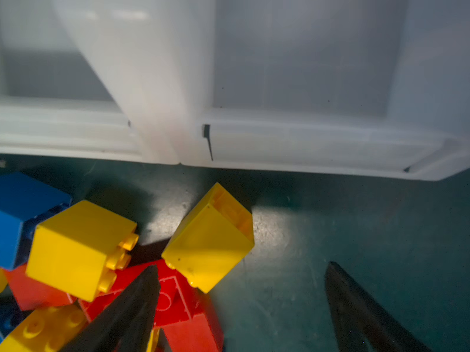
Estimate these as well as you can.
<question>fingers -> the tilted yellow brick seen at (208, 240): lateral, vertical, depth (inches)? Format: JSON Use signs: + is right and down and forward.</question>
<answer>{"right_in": -0.5, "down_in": -0.4, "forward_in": 0.5}</answer>
